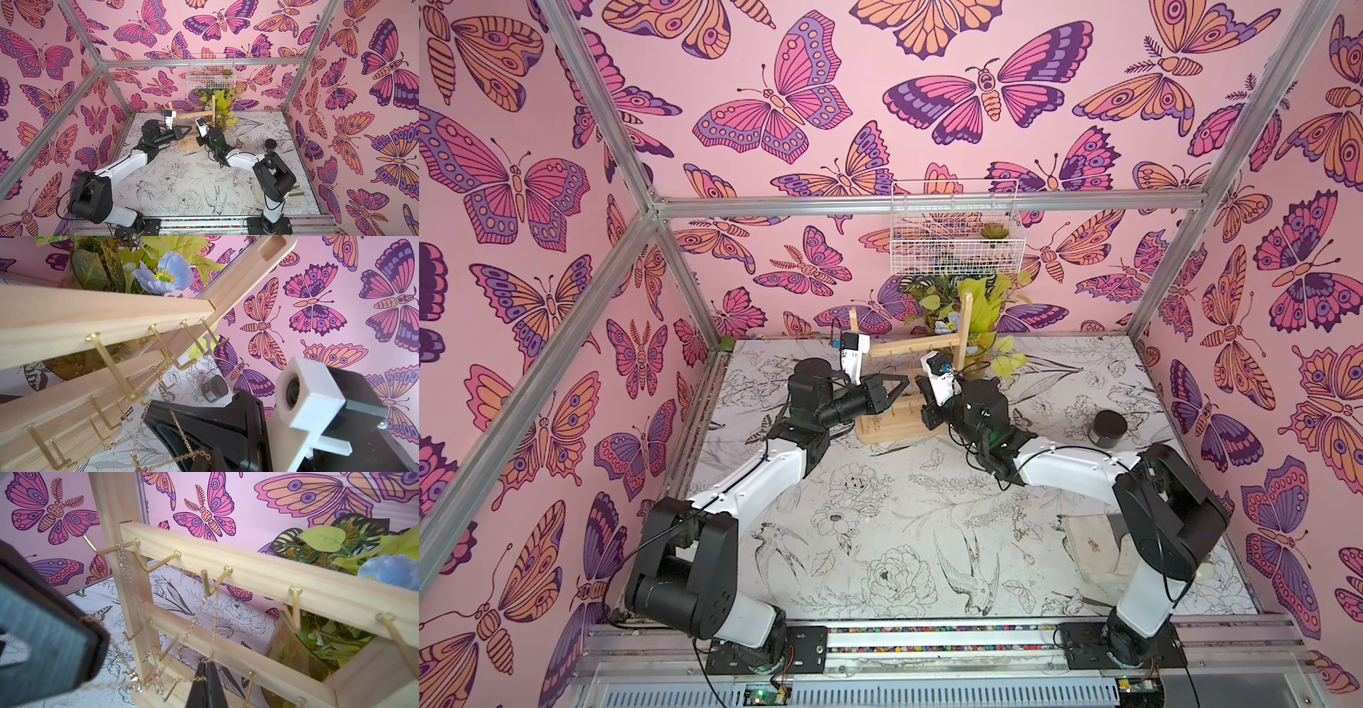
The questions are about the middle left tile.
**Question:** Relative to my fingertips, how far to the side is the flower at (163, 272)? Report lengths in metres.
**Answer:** 0.055 metres to the left.

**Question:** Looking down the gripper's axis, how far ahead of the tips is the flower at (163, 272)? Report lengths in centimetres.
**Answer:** 16.8 centimetres.

